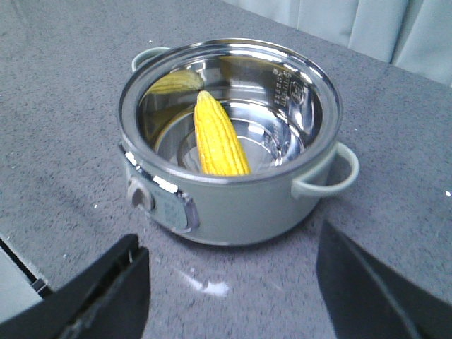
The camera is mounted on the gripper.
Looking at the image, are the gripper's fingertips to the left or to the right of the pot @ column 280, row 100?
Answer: left
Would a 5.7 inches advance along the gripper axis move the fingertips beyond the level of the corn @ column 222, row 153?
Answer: no
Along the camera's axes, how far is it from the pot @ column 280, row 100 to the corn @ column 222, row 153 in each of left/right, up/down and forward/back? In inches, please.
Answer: left: 3.0 inches; down: 2.8 inches; back: 3.4 inches
